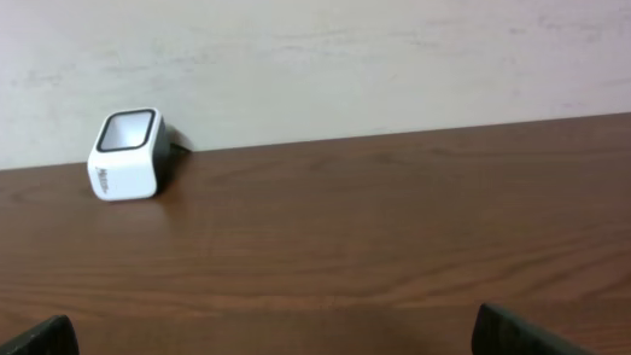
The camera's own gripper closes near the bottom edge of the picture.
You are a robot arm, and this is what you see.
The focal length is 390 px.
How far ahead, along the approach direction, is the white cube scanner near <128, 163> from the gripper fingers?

378 millimetres more.

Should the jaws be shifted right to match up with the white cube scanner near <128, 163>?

nope

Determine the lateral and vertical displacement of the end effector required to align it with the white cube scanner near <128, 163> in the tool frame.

It's 172 millimetres to the left and 83 millimetres down.

